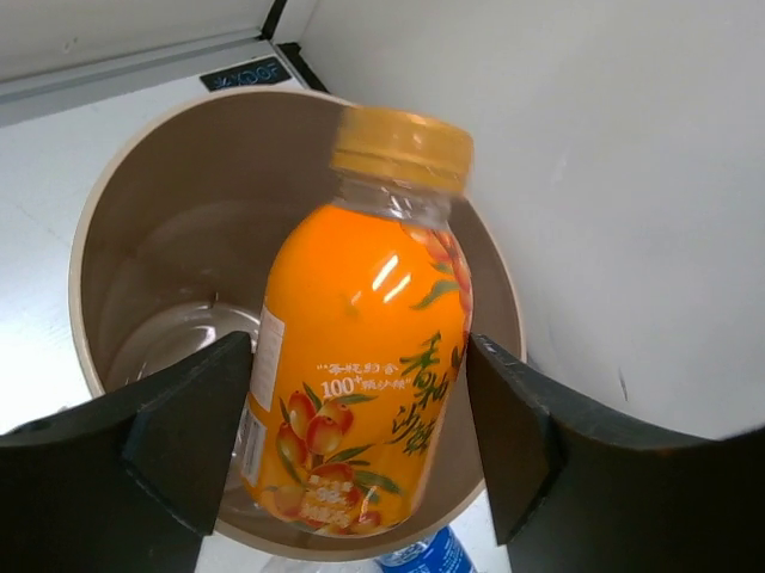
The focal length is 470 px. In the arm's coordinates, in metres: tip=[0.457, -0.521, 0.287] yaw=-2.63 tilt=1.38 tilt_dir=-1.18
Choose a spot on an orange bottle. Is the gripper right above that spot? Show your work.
Orange bottle: pixel (359, 370)
Going straight down, the gripper lands at: (356, 343)
Error right in the picture ~ -0.012 m
Error up in the picture ~ -0.017 m
Picture right, in the arm's axes = (cos(yaw), sin(yaw)) = (cos(-2.63), sin(-2.63)) = (-0.872, -0.490)
Picture up, in the arm's axes = (-sin(yaw), cos(yaw)) = (0.490, -0.872)
Move = error right * picture right + error up * picture up = -0.012 * (-0.872, -0.490) + (-0.017) * (0.490, -0.872) = (0.002, 0.021) m
Goal = tip + move = (0.457, -0.521) + (0.002, 0.021) = (0.459, -0.500) m
Distance to move = sqrt(0.002**2 + 0.021**2) = 0.021 m
Lined up (within 0.02 m)? 0.021 >= 0.02, so no
